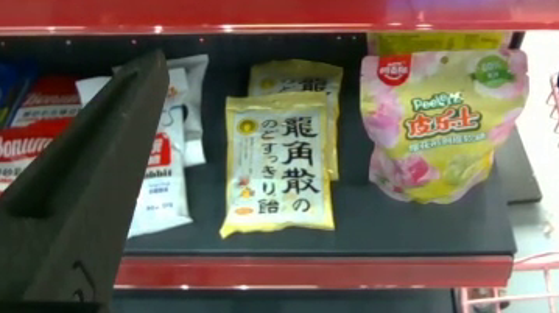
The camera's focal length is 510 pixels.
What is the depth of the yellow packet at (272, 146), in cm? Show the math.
Physical span ≈ 17.7 cm
Edges: (269, 96), (277, 229)
Apparent span = √((277 - 269)² + (229 - 96)²) = 133 px
Depth = focal length × physical span / apparent span = 510 × 17.7 / 133 = 67.9 cm
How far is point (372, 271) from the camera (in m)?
0.64
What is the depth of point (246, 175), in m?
0.65
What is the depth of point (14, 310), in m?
0.06
